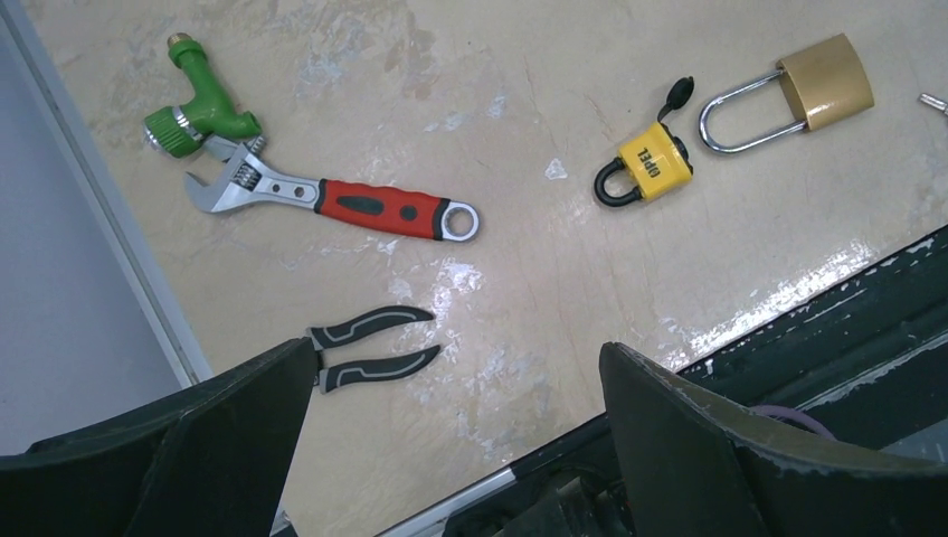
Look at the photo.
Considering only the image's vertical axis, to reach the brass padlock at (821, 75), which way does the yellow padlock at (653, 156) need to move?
up
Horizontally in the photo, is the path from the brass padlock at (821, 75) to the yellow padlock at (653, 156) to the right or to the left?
left
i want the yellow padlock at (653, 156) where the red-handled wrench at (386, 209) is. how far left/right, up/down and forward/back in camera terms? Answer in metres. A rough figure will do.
0.20 left, 0.03 down, 0.04 forward
